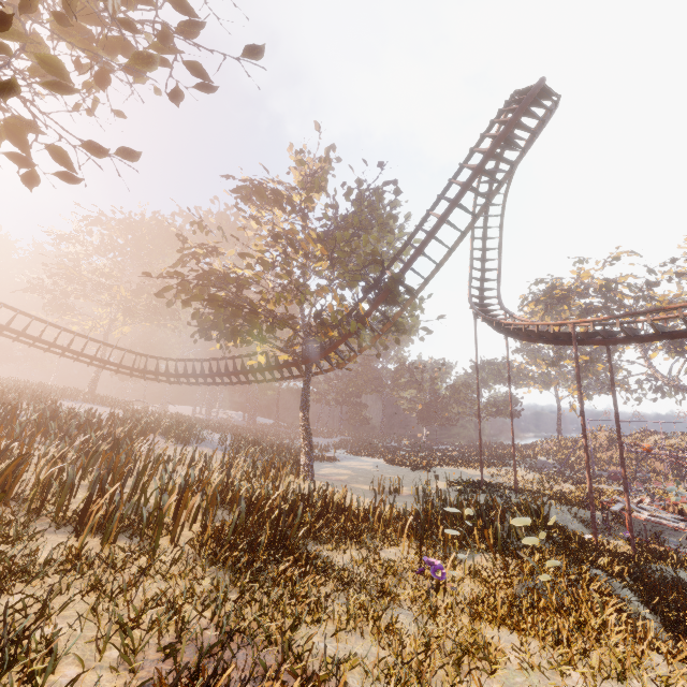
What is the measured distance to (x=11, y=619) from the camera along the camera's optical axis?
12.0ft

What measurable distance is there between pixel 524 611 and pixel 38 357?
76.4 metres

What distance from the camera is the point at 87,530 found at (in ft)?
18.6

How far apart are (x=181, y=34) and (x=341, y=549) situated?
1226 cm

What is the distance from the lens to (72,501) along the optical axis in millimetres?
7879

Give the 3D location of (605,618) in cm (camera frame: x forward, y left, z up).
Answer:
(619, -473, -496)

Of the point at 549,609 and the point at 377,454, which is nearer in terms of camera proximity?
the point at 549,609

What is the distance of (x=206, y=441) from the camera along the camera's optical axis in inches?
1082

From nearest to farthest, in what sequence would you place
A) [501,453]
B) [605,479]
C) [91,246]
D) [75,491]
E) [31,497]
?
[31,497] < [75,491] < [605,479] < [91,246] < [501,453]

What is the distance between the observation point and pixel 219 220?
211ft

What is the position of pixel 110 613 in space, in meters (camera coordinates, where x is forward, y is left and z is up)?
(4.38, 2.98, -3.44)

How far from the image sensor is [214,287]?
16.4 m

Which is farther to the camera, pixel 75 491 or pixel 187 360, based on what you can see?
pixel 187 360

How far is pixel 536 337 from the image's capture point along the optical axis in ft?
60.7

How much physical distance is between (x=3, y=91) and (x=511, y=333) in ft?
73.0

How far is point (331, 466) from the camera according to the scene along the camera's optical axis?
29.7 metres

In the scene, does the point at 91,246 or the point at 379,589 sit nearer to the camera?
the point at 379,589

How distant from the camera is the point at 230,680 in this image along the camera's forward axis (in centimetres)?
341

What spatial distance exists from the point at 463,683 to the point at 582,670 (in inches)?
80.4

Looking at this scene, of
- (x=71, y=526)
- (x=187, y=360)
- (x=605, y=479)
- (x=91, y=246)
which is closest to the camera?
(x=71, y=526)

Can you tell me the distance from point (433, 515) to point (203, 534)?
398 inches

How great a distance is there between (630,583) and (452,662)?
9.75 metres

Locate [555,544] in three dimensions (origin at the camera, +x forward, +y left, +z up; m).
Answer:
(11.61, -7.17, -6.80)
